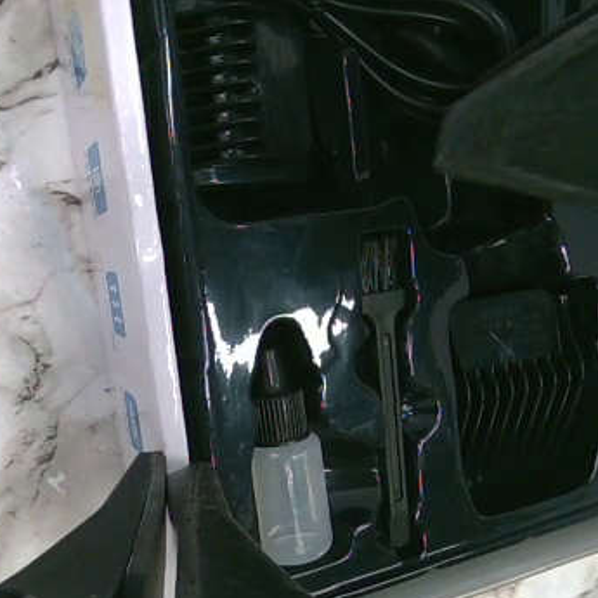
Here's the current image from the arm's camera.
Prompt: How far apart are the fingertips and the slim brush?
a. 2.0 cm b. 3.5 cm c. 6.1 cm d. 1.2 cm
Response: c

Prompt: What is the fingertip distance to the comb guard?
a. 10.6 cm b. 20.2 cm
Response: a

